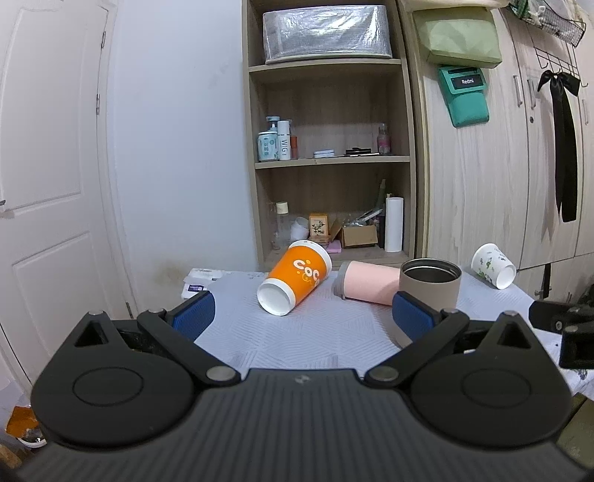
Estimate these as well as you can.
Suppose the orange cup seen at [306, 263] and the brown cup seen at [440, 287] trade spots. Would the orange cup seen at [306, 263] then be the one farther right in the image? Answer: yes
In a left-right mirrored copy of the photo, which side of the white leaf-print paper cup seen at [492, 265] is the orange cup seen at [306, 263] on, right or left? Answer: right
